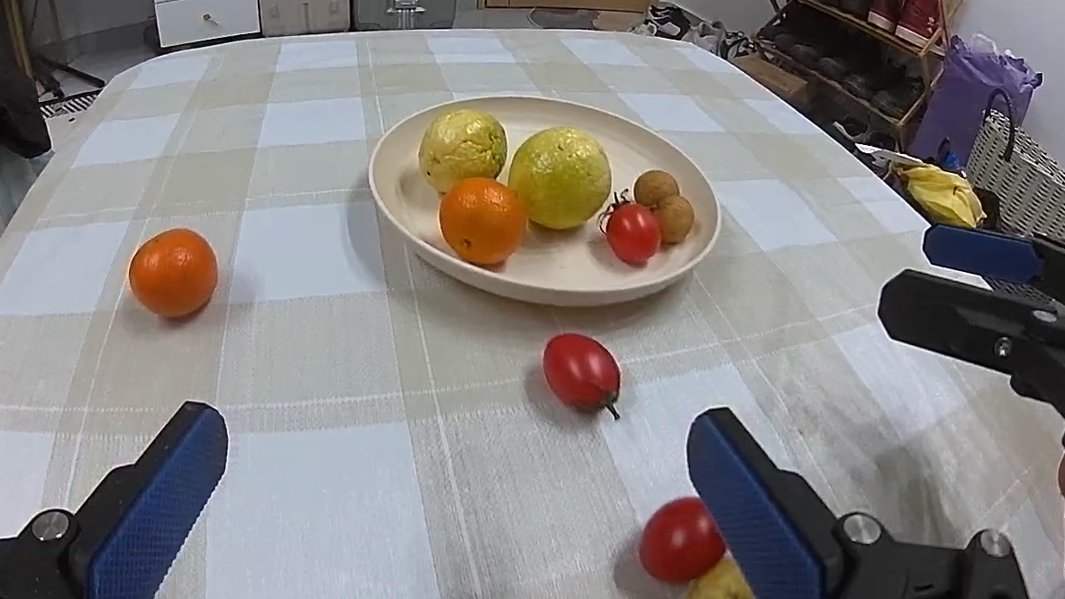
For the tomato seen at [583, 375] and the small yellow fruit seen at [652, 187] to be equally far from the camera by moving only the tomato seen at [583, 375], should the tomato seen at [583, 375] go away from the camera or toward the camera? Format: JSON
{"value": "away from the camera"}
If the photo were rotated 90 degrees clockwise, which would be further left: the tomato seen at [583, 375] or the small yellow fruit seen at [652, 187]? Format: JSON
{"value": "the tomato"}
